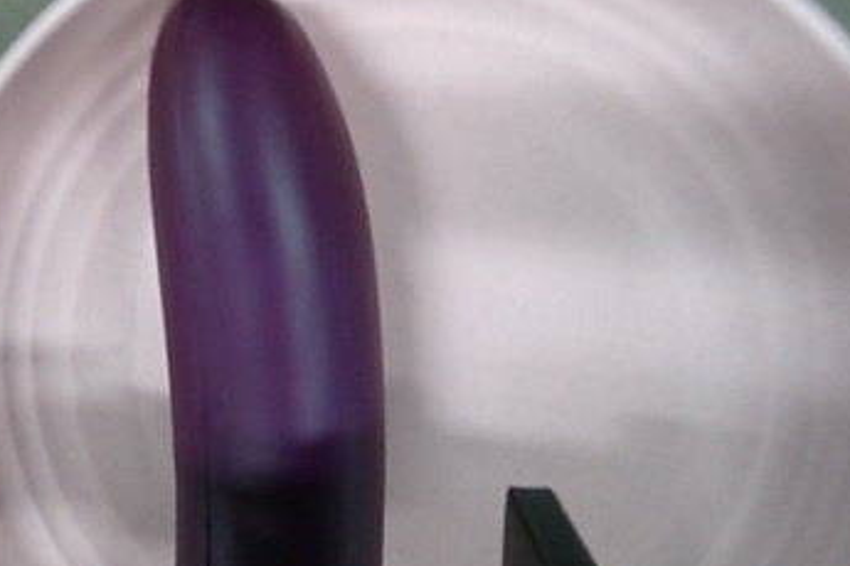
In this photo, the way the long purple eggplant must go, left or right, to reach the pink plate at pixel (x=683, y=294) is right.
Considering only the image's vertical axis, the way the long purple eggplant lies from the pink plate at pixel (x=683, y=294) is up.
